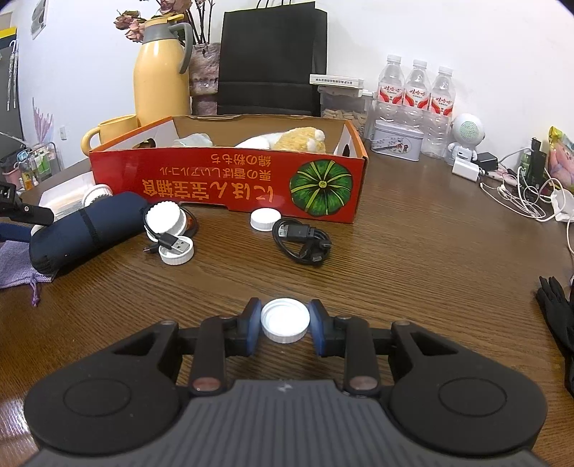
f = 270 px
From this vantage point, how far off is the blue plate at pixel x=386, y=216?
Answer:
not in frame
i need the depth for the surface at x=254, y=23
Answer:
approx. 47 centimeters
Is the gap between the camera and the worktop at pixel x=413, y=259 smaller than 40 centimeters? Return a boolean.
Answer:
true
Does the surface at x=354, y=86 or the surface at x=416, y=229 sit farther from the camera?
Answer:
the surface at x=354, y=86
